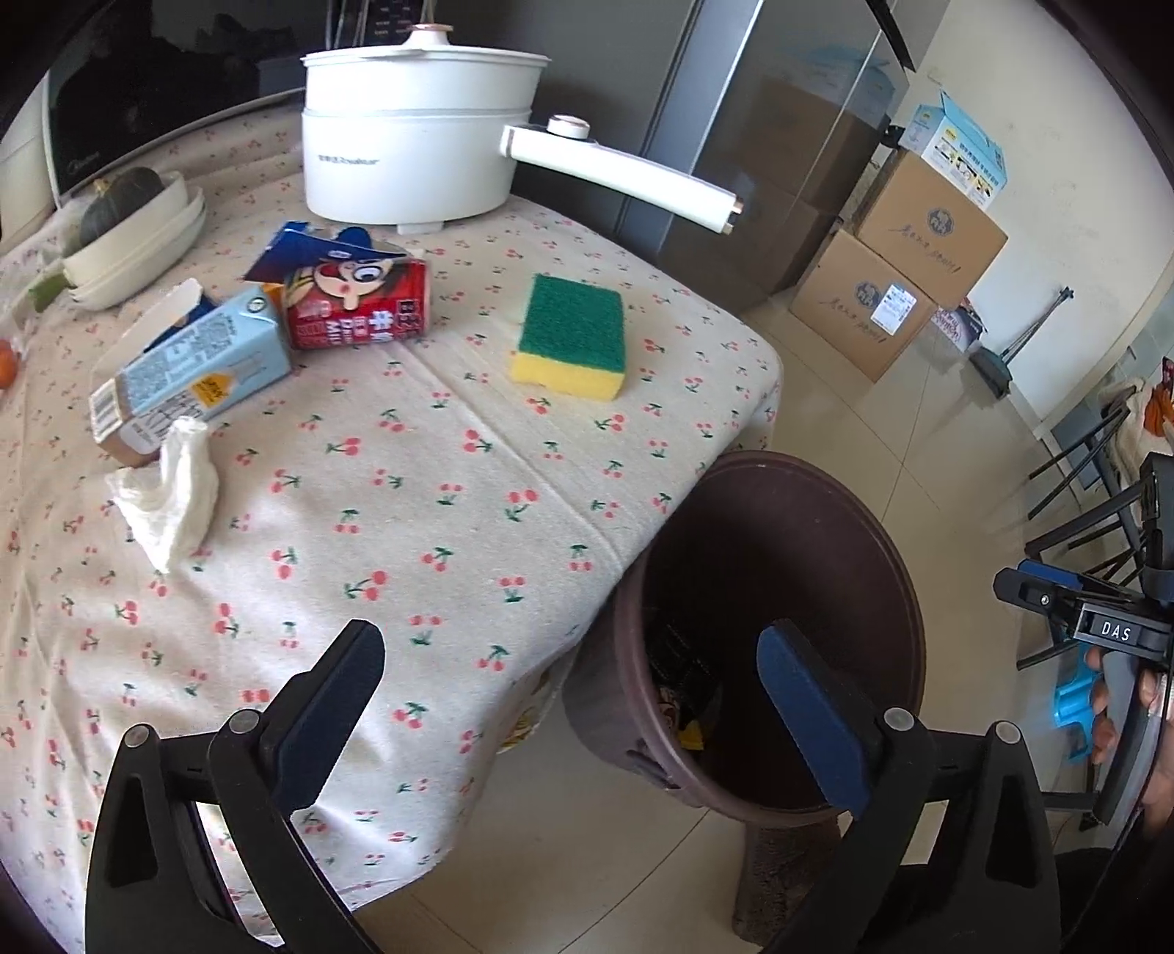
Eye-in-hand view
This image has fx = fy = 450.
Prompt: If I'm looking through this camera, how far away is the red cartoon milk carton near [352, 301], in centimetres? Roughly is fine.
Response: 21 cm

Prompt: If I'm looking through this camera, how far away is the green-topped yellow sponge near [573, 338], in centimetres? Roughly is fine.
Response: 24 cm

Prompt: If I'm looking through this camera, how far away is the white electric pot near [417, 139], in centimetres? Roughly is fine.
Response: 26 cm

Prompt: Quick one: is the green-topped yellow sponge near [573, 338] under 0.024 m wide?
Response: no

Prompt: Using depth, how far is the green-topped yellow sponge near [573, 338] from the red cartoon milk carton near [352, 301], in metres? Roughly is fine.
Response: 0.12 m

